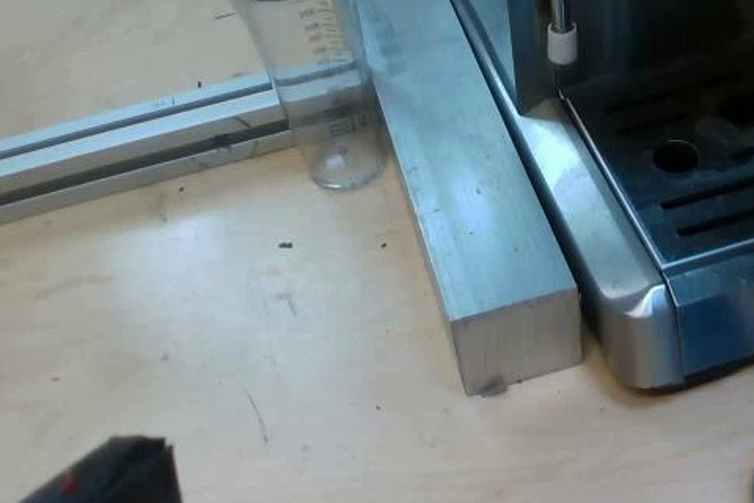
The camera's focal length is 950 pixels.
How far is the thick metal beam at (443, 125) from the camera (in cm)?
43.2
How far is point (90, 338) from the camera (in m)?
0.438
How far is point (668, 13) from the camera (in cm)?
41.1
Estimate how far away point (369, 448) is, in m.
0.385
